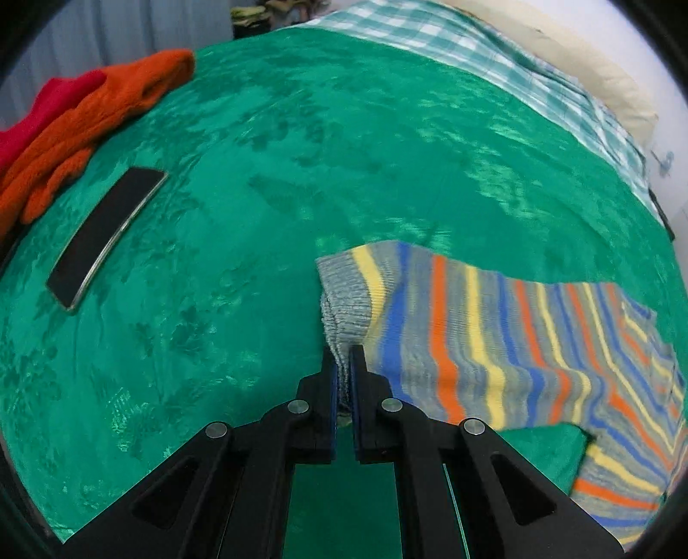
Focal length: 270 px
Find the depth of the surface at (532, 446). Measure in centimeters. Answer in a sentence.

The z-distance from the camera to the surface at (532, 446) is 12.0 cm.

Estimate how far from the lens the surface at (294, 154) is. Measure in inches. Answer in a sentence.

Looking through the camera, the surface at (294, 154) is about 9.0 in away.

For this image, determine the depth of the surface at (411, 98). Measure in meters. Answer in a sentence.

Along the camera's viewing axis, the surface at (411, 98) is 0.323 m out.

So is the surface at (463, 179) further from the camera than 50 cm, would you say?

No.

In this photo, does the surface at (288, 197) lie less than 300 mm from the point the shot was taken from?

Yes.

